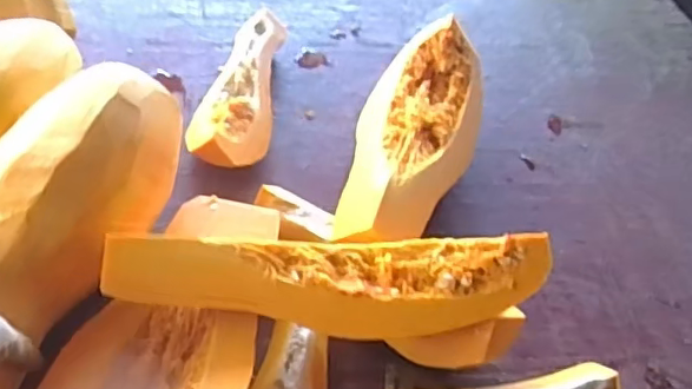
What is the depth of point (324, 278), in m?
0.513
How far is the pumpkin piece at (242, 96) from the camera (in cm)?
79.0
